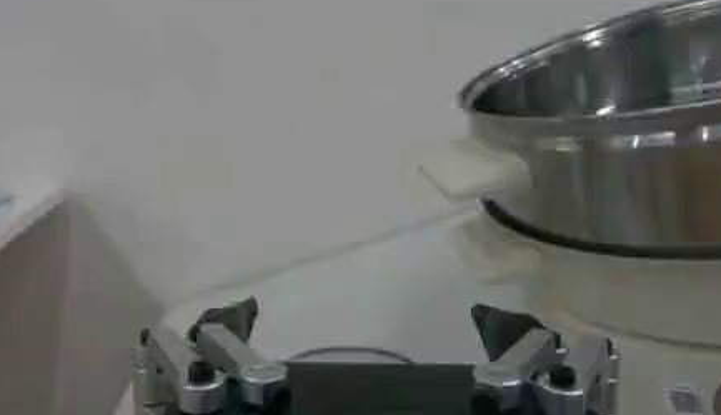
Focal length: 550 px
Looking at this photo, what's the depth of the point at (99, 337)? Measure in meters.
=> 0.811
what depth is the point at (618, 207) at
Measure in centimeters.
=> 26.2
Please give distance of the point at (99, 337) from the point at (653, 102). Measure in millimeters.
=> 776
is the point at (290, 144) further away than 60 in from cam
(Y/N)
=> N
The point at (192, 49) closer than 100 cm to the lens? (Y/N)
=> Y
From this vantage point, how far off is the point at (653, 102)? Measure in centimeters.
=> 45.9
